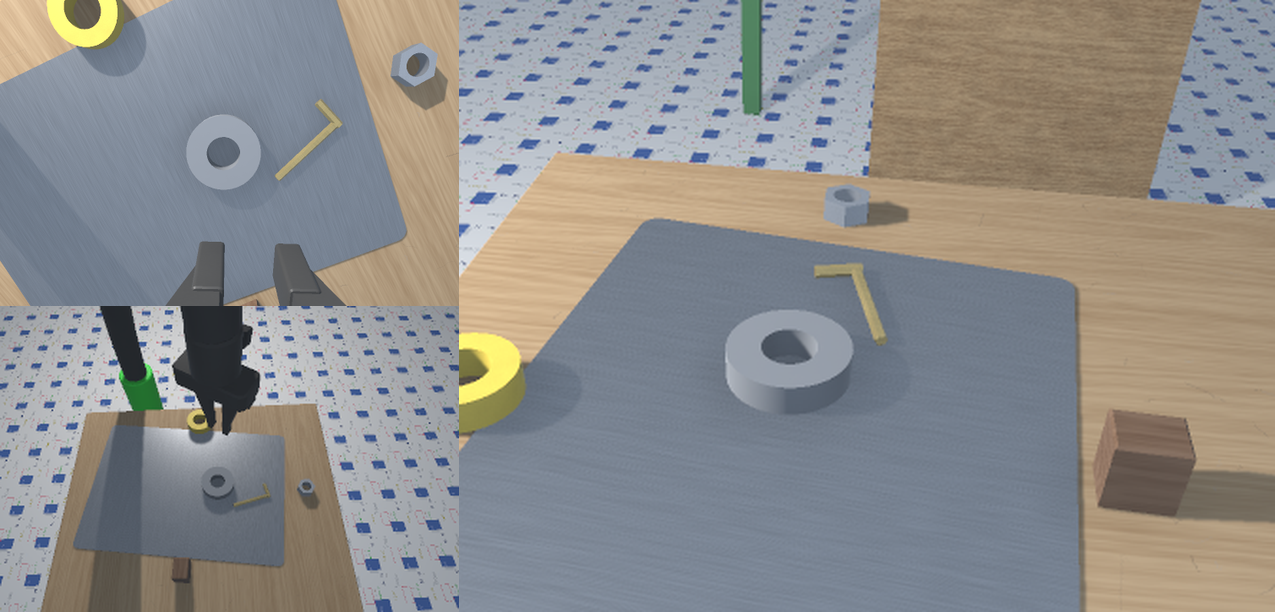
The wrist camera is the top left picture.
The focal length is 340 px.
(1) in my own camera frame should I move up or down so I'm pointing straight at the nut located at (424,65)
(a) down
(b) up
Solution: (b)
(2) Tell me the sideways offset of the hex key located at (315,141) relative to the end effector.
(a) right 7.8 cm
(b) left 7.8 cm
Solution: (a)
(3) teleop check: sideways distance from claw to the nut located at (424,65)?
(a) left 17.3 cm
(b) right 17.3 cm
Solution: (b)
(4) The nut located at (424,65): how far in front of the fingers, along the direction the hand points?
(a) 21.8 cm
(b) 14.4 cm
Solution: (a)
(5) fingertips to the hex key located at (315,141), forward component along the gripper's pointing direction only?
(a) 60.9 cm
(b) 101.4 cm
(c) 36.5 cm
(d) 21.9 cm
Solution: (d)
